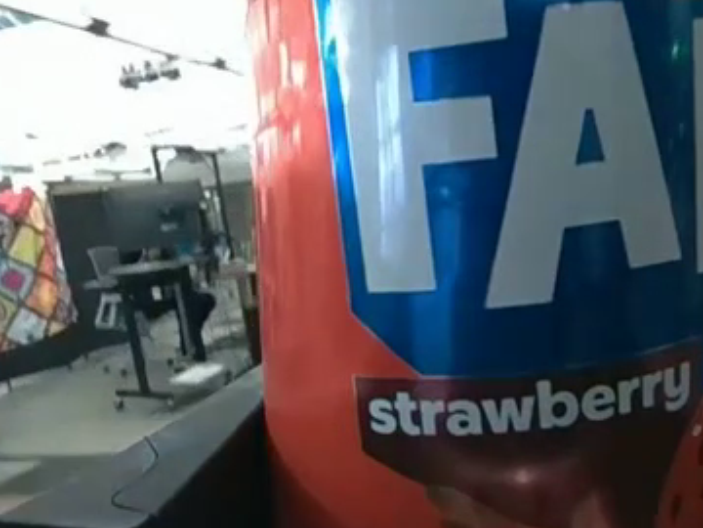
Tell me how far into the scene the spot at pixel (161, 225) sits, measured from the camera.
~4.210 meters.

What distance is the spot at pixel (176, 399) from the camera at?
~4.313 meters.

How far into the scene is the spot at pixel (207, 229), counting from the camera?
~4.386 meters.

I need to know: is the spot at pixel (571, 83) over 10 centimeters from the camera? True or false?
False.

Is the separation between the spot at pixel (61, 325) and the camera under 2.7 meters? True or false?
False.

